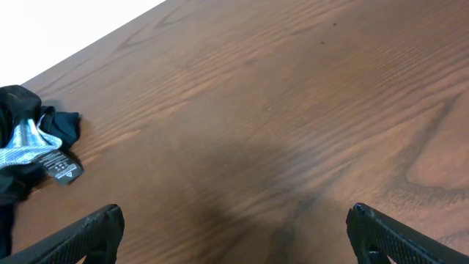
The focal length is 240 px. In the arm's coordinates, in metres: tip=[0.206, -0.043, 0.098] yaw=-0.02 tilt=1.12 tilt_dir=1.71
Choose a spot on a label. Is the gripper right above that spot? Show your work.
Label: pixel (62, 169)
Going straight down, the gripper lands at: (278, 259)
Error right in the image: about -0.249 m
Error up in the image: about 0.103 m
Image right, in the arm's axes = (cos(yaw), sin(yaw)) = (cos(-0.02), sin(-0.02)) = (1.000, -0.020)
Image up, in the arm's axes = (-sin(yaw), cos(yaw)) = (0.020, 1.000)
Move = error right * image right + error up * image up = -0.249 * (1.000, -0.020) + 0.103 * (0.020, 1.000) = (-0.247, 0.108) m
New position = tip + move = (0.206, -0.043) + (-0.247, 0.108) = (-0.041, 0.065) m
Distance to move = sqrt((-0.247)^2 + 0.108^2) = 0.270 m
Lined up (within 0.02 m)? 0.270 >= 0.02, so no
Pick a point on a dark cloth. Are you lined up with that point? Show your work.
Dark cloth: pixel (20, 102)
Going straight down, the gripper lands at: (278, 259)
Error right in the image: about -0.324 m
Error up in the image: about 0.193 m
Image right, in the arm's axes = (cos(yaw), sin(yaw)) = (cos(-0.02), sin(-0.02)) = (1.000, -0.020)
Image up, in the arm's axes = (-sin(yaw), cos(yaw)) = (0.020, 1.000)
Move = error right * image right + error up * image up = -0.324 * (1.000, -0.020) + 0.193 * (0.020, 1.000) = (-0.320, 0.199) m
New position = tip + move = (0.206, -0.043) + (-0.320, 0.199) = (-0.114, 0.156) m
Distance to move = sqrt((-0.320)^2 + 0.199^2) = 0.377 m
Lined up (within 0.02 m)? 0.377 >= 0.02, so no
